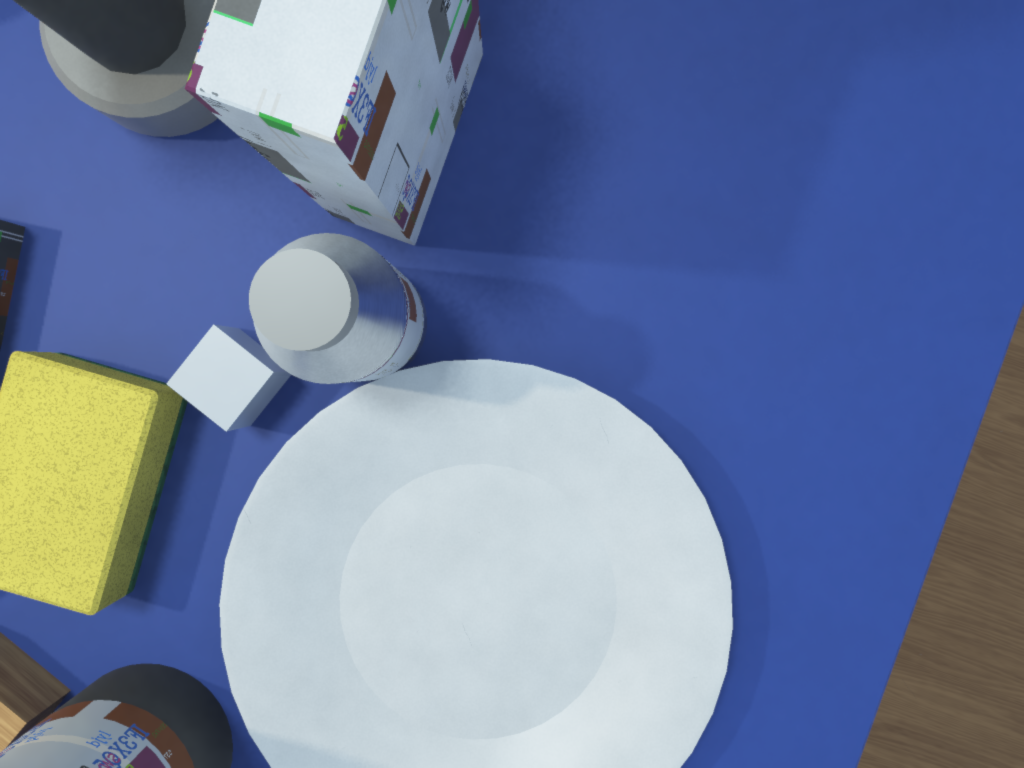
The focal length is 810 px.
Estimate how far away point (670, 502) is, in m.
0.341
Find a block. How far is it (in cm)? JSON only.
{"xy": [229, 378], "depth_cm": 32.7}
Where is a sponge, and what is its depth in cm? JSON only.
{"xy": [80, 476], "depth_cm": 32.3}
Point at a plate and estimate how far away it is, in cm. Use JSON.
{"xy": [476, 582], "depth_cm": 35.6}
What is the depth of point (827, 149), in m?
0.357
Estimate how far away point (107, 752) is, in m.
0.287
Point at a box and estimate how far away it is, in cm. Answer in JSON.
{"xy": [345, 96], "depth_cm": 19.3}
